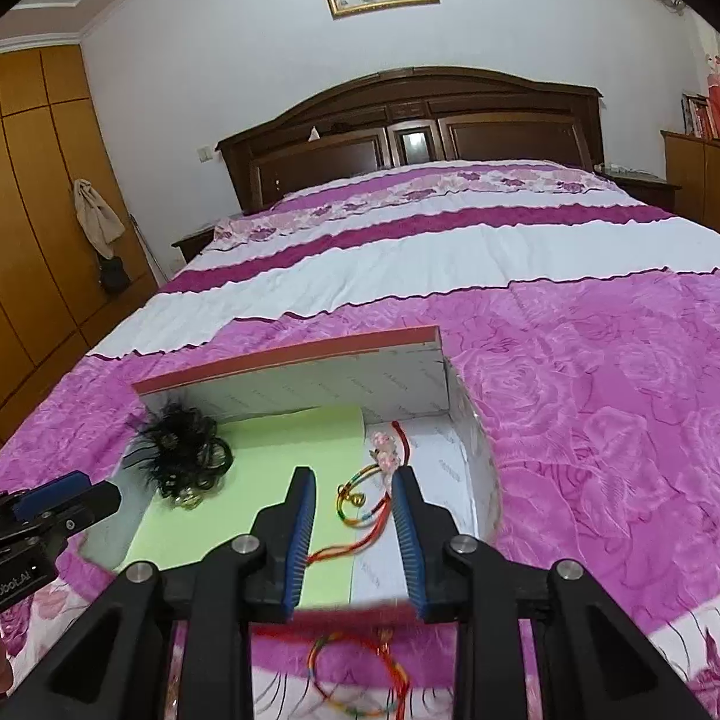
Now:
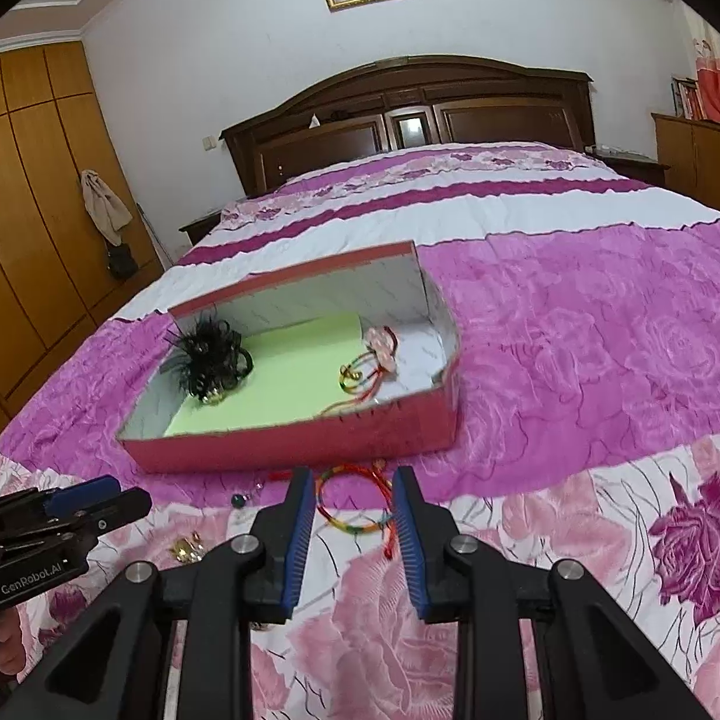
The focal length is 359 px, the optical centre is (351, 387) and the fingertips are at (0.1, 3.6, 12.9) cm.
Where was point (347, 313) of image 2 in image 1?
[346, 404]
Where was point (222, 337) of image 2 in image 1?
[193, 429]
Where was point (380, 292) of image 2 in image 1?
[389, 382]
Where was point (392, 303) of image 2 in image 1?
[404, 394]
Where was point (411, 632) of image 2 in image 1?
out of view
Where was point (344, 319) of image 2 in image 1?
[343, 411]
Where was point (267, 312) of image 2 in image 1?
[247, 397]
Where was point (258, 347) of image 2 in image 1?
[239, 435]
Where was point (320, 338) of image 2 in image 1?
[314, 432]
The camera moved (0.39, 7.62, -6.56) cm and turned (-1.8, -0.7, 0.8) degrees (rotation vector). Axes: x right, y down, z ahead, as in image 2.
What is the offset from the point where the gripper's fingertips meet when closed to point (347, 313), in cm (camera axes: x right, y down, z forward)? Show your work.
In image 1: (346, 404)
Lens distortion: small
Corrected for the turn = (346, 404) rotated by (1.8, 0.7, -0.8) degrees = (351, 393)
Parallax in y = 393 - 313 = 80 px
Pixels from centre = 393 - 387 = 6 px
Depth = (focal length × move down - pixels from centre × move ahead) / parallax = (359 × 7.62 - 6 × (-6.56)) / 80 = (2735.58 - (-39.36)) / 80 = 2774.94 / 80 = 34.7 cm
Right of the camera = (x - centre x) × depth / focal length = (347 - 351) × 34.7 / 359 = -0.4 cm
Down from the camera = (y - centre y) × depth / focal length = (313 - 387) × 34.7 / 359 = -7.2 cm
From the fingertips = (right, down, depth) - fingertips = (-0.4, -7.2, 34.7) - (0.1, 3.6, 12.9) = (-0.5, -10.8, 21.8) cm
Between the fingers? no
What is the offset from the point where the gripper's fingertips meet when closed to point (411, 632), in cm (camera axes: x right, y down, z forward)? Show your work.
In image 1: out of view, so can't triangulate
Depth ≈ 14.0 cm
Right of the camera ≈ 2.9 cm
Down from the camera ≈ 11.7 cm
From the fingertips = (right, down, depth) - fingertips = (2.9, 11.7, 14.0) - (0.1, 3.6, 12.9) = (2.8, 8.1, 1.1) cm
Between the fingers? no
